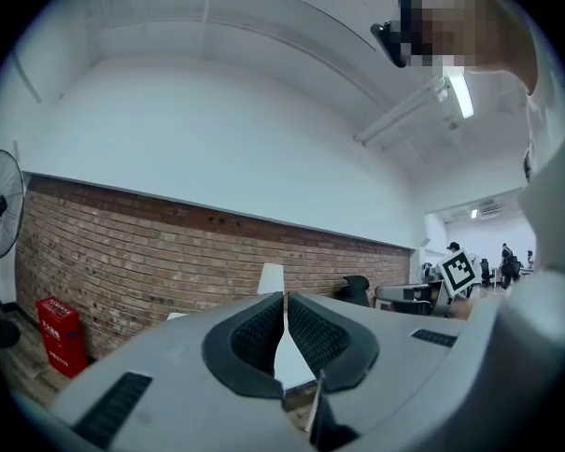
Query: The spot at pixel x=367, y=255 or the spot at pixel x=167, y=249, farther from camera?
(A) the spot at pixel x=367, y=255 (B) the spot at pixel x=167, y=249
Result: (A) the spot at pixel x=367, y=255
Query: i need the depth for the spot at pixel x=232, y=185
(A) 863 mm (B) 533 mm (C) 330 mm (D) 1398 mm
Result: (A) 863 mm
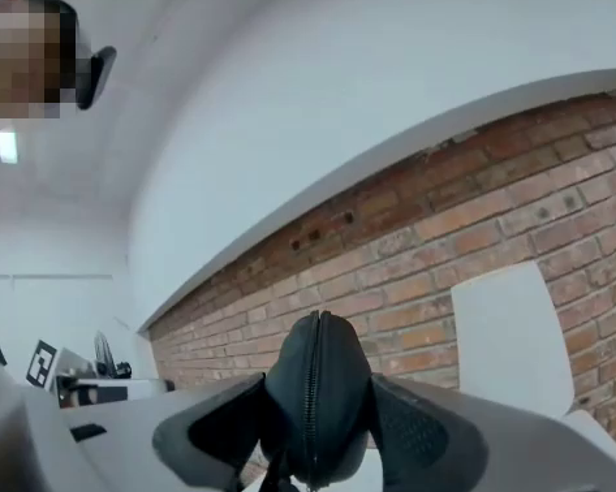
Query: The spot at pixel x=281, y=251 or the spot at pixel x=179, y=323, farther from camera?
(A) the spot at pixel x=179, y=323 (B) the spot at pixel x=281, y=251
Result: (A) the spot at pixel x=179, y=323
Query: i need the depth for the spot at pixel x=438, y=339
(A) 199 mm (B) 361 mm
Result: (B) 361 mm
